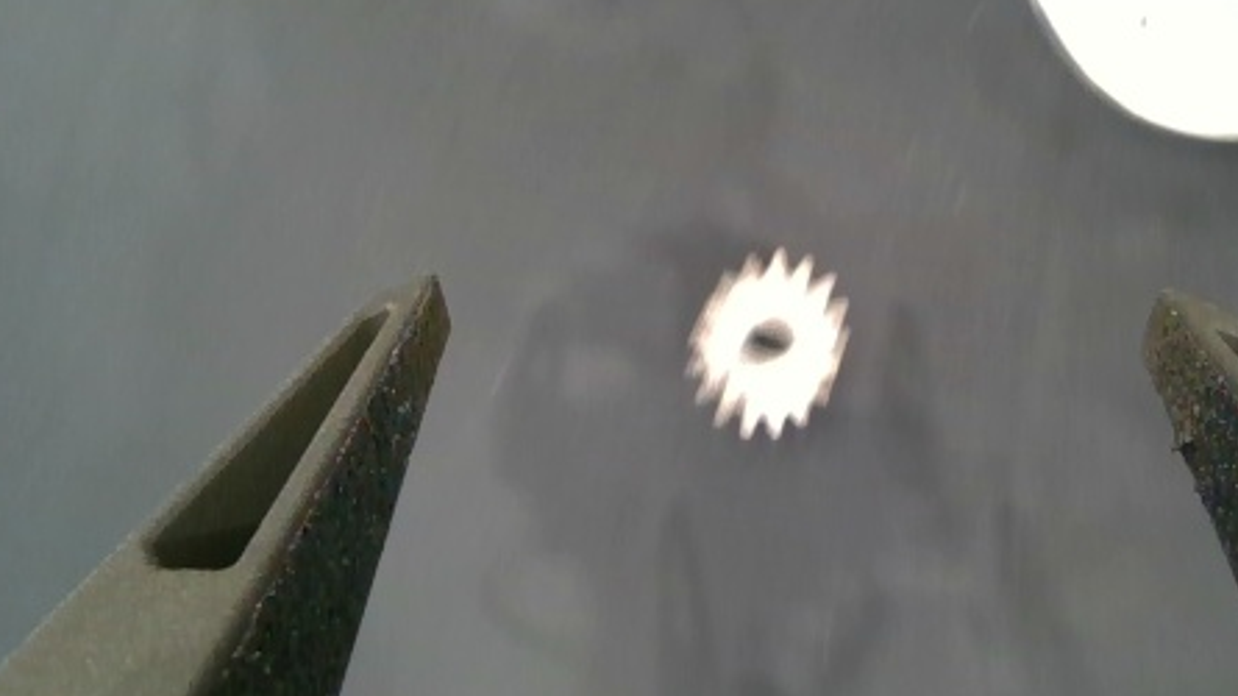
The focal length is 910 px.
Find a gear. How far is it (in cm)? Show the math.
Pixel: (766, 341)
Endpoints: (698, 321), (836, 367)
Size in the image = sqrt((836 - 698)**2 + (367 - 321)**2) = 145 px
Real size ~ 4.2 cm
Distance from the camera = focal length * real size / size in the image = 910 * 4.2 / 145 = 26.4 cm
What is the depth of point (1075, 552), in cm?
30.0
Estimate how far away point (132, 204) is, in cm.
26.1
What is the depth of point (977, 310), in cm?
28.8
